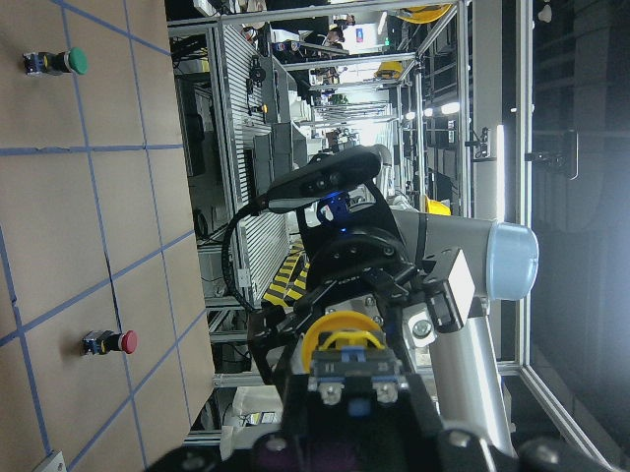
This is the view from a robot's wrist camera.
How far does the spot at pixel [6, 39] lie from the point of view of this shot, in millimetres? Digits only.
623
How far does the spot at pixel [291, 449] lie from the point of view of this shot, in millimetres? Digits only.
110
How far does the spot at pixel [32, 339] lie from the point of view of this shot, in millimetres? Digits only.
641
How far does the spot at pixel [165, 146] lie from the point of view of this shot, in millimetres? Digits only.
1145
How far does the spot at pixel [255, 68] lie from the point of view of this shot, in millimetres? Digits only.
2267
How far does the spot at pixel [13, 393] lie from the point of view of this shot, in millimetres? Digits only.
599
